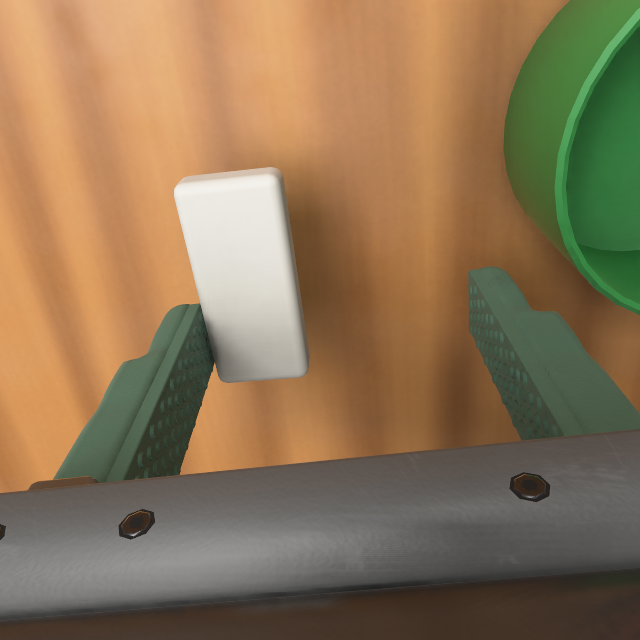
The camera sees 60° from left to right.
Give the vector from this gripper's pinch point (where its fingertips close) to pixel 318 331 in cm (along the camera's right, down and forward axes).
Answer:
(-0.5, 0.6, 4.6)

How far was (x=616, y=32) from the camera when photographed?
115 mm

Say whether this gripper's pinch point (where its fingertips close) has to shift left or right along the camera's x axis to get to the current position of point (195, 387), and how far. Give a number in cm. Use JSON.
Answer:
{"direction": "left", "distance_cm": 3.8}

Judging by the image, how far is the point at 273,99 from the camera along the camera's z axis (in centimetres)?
17.0

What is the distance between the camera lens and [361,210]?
7.33 inches

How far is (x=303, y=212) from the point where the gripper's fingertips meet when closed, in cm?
4.4

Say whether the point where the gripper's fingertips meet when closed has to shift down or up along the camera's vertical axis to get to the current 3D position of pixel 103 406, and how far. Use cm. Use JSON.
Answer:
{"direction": "down", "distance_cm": 2.0}

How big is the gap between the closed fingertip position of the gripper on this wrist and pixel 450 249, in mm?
55

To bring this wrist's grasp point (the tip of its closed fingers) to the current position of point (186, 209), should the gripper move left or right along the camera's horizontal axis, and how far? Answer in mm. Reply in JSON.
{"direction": "left", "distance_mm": 39}

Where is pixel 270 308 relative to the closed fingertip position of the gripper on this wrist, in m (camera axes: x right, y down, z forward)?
(-0.019, -0.002, -0.011)

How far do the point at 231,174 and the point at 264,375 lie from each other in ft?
0.194

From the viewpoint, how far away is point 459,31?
0.159 m

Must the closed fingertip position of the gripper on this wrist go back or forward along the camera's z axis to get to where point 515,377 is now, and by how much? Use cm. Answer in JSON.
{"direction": "back", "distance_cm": 4.7}

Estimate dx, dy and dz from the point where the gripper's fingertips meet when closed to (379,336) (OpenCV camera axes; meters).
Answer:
(0.018, 0.008, 0.046)

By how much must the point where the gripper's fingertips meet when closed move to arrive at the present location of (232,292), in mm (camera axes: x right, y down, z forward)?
(-29, -6, -13)

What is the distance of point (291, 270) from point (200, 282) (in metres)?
0.025

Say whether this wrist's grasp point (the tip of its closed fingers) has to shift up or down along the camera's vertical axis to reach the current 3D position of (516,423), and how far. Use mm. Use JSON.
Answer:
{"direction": "down", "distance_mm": 24}

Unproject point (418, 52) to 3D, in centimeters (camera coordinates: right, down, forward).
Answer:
(2.9, -7.9, 16.2)

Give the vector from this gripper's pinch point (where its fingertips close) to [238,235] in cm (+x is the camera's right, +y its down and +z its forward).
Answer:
(-2.6, -2.1, -2.1)
